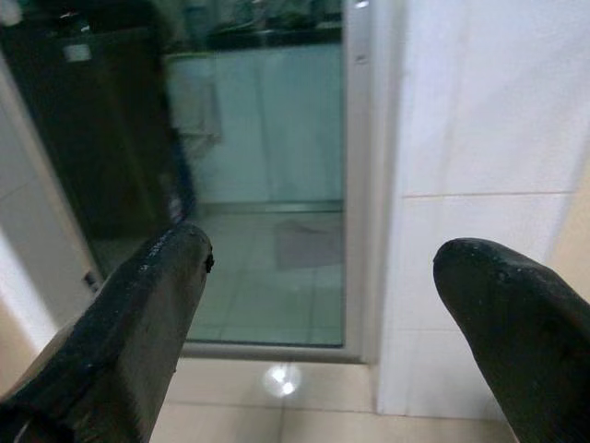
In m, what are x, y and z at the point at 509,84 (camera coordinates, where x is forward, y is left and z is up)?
(0.462, -0.266, 0.165)

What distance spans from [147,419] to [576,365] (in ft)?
0.24

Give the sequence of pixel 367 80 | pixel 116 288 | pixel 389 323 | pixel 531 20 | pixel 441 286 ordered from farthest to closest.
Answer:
pixel 389 323, pixel 367 80, pixel 531 20, pixel 441 286, pixel 116 288

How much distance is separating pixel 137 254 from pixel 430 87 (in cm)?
48.0

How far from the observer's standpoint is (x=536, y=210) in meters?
0.54

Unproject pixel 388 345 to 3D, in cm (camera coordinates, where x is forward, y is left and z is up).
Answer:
(77.2, -19.3, -26.6)

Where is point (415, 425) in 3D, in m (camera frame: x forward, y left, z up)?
(0.815, -0.263, -0.455)

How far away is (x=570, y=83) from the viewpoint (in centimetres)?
45.4

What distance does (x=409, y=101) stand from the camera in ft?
1.60

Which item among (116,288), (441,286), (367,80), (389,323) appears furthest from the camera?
(389,323)

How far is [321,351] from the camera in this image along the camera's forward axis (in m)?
0.96

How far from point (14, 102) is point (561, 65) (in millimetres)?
942

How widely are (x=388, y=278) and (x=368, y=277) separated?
0.329 ft

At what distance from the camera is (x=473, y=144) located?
50.6 centimetres

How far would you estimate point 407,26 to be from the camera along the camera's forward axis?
0.45 metres

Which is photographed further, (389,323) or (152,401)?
(389,323)

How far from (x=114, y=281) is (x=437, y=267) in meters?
0.08

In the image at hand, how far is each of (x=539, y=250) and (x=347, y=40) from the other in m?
0.44

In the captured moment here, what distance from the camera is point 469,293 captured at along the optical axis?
8.6cm

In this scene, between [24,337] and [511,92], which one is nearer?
[511,92]

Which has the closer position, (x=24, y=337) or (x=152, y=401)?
(x=152, y=401)

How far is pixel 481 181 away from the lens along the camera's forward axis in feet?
1.74

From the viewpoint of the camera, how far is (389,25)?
46.2cm
